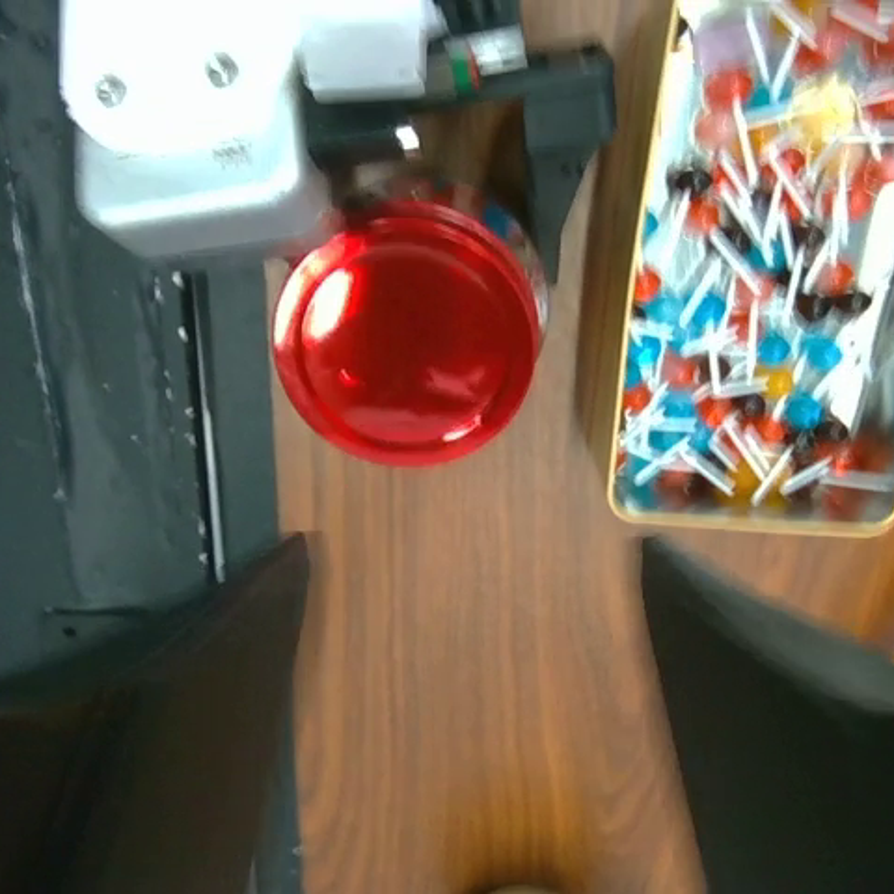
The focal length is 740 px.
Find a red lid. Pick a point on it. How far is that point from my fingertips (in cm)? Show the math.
Where the fingertips would meet: at (471, 547), depth ≈ 14.9 cm
Red lid: at (408, 336), depth ≈ 17.4 cm
Ahead = object depth - fingertip depth = 17.4 - 14.9 = 2.5 cm
Right of the fingertips ≈ -1.5 cm
Down from the fingertips ≈ -4.7 cm
Distance = sqrt(ahead^2 + right^2 + down^2) = sqrt(2.5^2 + (-1.5)^2 + (-4.7)^2) = 5.5 cm
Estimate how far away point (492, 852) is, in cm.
41.8
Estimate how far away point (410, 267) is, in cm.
16.6
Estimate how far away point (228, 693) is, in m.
0.096
